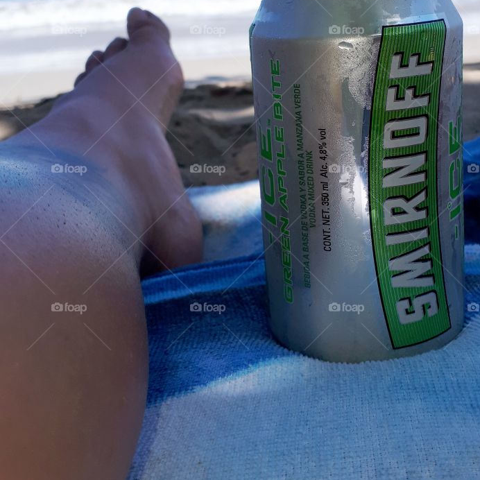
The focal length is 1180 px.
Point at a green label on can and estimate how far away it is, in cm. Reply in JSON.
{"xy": [408, 182], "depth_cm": 36.5}
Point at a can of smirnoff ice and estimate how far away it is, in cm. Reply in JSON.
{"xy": [361, 159], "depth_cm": 35.8}
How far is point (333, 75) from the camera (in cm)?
35.3
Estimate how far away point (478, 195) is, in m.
0.550
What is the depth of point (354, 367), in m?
0.371
